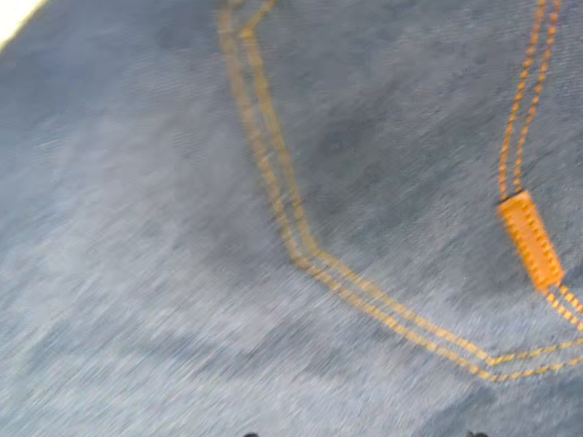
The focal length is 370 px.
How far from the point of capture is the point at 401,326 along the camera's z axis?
0.13 meters

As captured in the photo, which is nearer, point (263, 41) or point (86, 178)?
point (263, 41)

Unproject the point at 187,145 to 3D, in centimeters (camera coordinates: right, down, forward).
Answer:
(-3.6, -2.4, 14.5)

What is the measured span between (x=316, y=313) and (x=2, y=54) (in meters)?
0.15

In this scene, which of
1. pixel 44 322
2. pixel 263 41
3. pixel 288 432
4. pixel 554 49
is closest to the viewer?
pixel 554 49

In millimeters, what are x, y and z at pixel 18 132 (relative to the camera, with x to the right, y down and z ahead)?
(-102, -30, 164)

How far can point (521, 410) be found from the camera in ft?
0.41

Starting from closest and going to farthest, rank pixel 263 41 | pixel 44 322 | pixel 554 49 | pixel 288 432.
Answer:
pixel 554 49 < pixel 263 41 < pixel 288 432 < pixel 44 322

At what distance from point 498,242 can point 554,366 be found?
2.00 inches

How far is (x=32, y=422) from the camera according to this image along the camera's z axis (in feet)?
0.62

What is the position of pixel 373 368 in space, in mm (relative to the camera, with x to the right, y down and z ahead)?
(33, 56, 139)

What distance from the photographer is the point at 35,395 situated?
0.18 meters

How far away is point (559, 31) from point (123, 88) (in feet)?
0.48

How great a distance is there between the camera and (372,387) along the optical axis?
0.459 ft

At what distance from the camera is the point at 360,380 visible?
0.462 feet

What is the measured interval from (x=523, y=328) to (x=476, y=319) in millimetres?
17

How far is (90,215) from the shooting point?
16.1 cm

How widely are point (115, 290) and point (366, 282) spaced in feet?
0.34

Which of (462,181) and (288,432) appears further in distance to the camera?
(288,432)

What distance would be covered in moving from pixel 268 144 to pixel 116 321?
9.6cm

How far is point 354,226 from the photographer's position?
5.21 inches

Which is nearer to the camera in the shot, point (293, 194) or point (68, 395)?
point (293, 194)

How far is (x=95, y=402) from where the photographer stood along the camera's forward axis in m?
0.18
